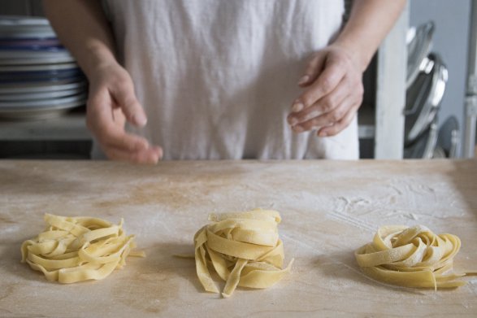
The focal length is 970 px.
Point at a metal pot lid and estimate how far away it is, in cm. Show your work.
Pixel: (424, 98)
Edge pixels: (407, 145), (439, 56)
Size in pixels = √((439 − 407)² + (145 − 56)²) = 95 px
Actual size ≈ 18.7 cm
Depth = focal length × actual size ÷ size in pixels = 970 × 18.7 ÷ 95 = 190.9 cm
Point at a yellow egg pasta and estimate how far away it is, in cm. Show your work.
Pixel: (78, 248)
Edge pixels: (21, 251), (135, 245)
Size in pixels = √((135 − 21)² + (251 − 245)²) = 114 px
Actual size ≈ 11.2 cm
Depth = focal length × actual size ÷ size in pixels = 970 × 11.2 ÷ 114 = 95.3 cm
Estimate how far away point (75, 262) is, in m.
0.939
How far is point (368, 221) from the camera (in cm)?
103.5
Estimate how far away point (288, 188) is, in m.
1.134
